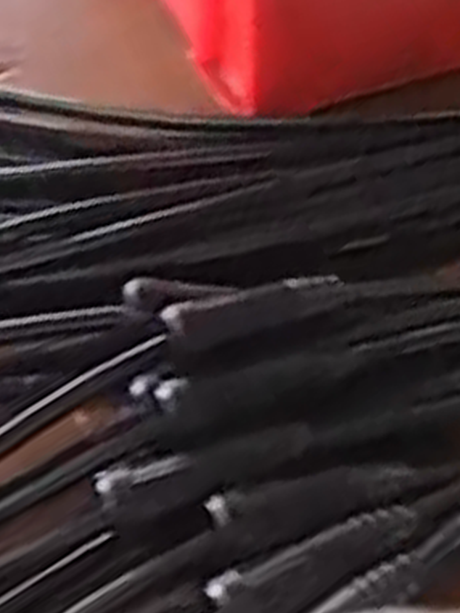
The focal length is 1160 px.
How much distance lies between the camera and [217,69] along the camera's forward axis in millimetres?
656

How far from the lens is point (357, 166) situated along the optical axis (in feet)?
1.854

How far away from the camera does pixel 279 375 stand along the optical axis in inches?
18.21

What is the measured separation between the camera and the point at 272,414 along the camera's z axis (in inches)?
17.90

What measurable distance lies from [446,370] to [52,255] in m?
0.183

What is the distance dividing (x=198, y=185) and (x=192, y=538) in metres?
0.188

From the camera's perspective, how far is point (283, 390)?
460 mm

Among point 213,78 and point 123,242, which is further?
point 213,78

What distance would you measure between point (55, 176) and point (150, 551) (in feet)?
0.702

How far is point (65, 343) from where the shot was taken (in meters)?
0.507

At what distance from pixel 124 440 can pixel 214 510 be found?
47 mm

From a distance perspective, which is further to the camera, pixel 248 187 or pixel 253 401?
pixel 248 187

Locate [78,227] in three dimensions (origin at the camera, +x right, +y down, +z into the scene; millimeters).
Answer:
(-69, -36, 540)

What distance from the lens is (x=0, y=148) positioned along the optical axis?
60.0 cm

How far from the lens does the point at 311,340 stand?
18.71 inches

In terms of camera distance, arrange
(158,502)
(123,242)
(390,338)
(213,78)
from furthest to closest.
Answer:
(213,78), (123,242), (390,338), (158,502)

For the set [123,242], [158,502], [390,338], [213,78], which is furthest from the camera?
[213,78]

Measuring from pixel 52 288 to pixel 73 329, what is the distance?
30mm

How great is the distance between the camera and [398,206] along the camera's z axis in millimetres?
549

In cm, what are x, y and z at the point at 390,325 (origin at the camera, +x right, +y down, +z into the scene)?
(6.7, 0.8, 48.9)

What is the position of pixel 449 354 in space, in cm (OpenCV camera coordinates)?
(9.3, 2.1, 49.0)

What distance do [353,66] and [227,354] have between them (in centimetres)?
27.7

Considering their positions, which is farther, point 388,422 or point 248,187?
point 248,187
